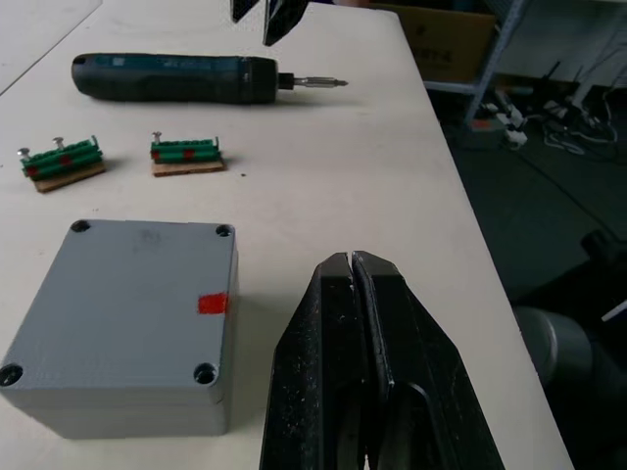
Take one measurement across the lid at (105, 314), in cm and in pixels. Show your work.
True size ≈ 7.0 cm
Endpoints: (29, 312), (225, 318)
Apparent size = √((225 - 29)² + (318 - 312)²) = 196 px
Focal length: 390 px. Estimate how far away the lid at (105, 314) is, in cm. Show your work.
Distance from the camera = focal length × true size / apparent size = 390 × 7.0 / 196 = 13.9 cm
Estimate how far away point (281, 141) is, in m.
0.316
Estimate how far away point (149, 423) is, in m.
0.150
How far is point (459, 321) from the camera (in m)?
0.217
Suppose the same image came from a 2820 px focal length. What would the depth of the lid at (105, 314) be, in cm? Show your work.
Distance from the camera = focal length × true size / apparent size = 2820 × 7.0 / 196 = 100.7 cm
